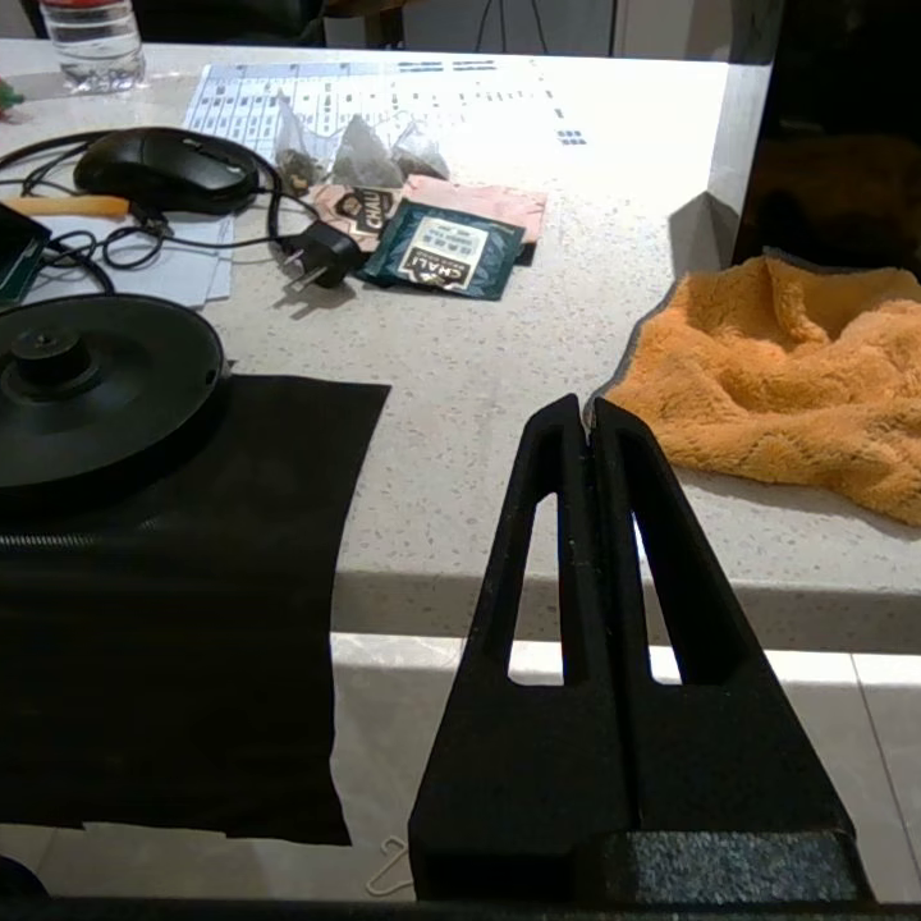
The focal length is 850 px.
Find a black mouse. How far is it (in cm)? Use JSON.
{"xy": [181, 170], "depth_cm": 49.9}
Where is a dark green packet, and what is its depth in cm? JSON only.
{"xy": [447, 251], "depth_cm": 46.8}
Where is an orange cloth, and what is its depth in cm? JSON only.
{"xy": [805, 379], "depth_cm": 36.9}
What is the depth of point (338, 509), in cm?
33.2
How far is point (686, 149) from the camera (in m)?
0.611
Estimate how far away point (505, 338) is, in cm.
42.4
